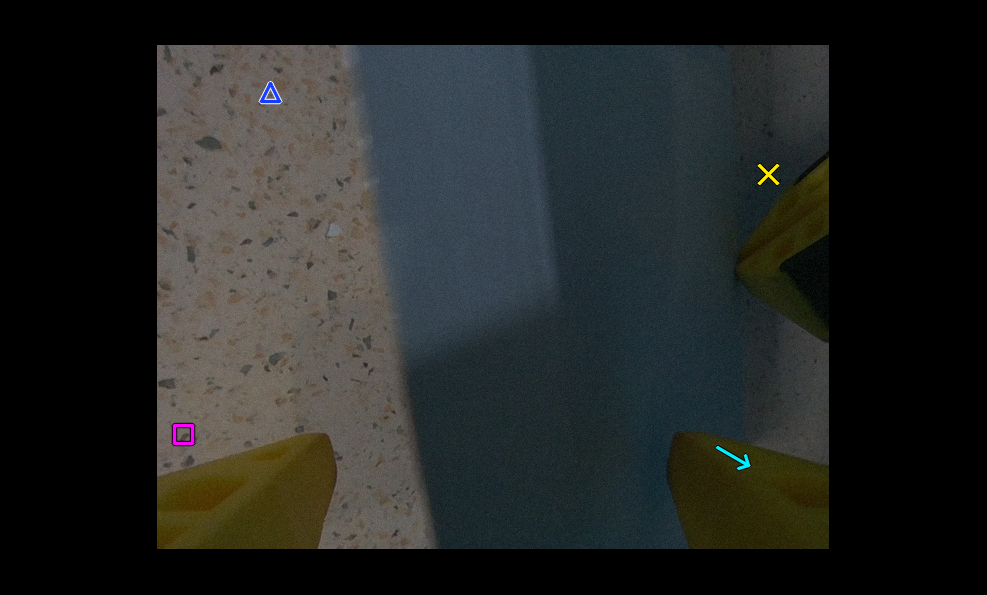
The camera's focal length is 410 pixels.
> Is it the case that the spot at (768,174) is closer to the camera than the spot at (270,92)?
no
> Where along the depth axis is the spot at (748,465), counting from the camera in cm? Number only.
7
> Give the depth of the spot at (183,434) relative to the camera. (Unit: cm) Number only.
11
